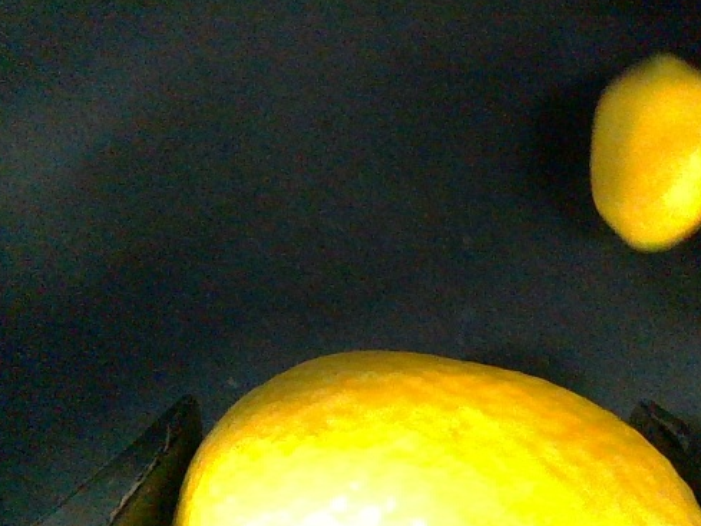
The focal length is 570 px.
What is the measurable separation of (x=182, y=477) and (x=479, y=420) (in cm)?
4.4

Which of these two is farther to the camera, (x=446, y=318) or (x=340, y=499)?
(x=446, y=318)

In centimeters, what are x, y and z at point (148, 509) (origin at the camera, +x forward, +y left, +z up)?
(7.2, 2.6, -3.1)

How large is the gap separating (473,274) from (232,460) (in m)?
0.211

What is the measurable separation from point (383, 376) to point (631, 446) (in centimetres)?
3.3

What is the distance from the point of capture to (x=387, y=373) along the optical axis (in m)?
0.073

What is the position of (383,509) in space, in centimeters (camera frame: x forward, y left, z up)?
(6.0, -0.4, -2.7)

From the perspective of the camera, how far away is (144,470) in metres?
0.075

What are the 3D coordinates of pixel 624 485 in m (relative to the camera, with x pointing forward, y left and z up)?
(0.063, -0.032, -0.026)

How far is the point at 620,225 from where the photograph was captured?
0.238 m

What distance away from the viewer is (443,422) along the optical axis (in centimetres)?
6.5

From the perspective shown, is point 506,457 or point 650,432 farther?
point 650,432

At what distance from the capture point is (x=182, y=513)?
72 millimetres

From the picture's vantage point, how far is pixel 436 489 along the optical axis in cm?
6.0

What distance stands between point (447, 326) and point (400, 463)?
205 millimetres

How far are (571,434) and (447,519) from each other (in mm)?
20

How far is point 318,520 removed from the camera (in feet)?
0.200

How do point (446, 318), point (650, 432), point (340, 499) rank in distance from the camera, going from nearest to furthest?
point (340, 499) < point (650, 432) < point (446, 318)

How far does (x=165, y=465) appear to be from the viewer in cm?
7.6

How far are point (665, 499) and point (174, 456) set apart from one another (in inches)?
2.51

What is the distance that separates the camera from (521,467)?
62 mm

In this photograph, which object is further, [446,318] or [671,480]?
[446,318]

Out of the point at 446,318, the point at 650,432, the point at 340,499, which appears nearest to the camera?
the point at 340,499
